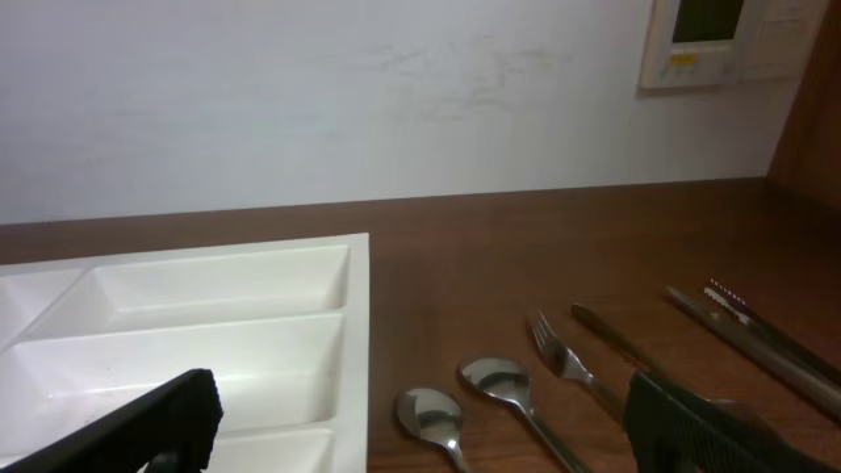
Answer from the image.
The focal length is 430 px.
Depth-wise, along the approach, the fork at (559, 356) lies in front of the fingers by nineteen centimetres.
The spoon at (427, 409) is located twenty-two centimetres from the end effector's fingertips.
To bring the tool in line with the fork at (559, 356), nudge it right.
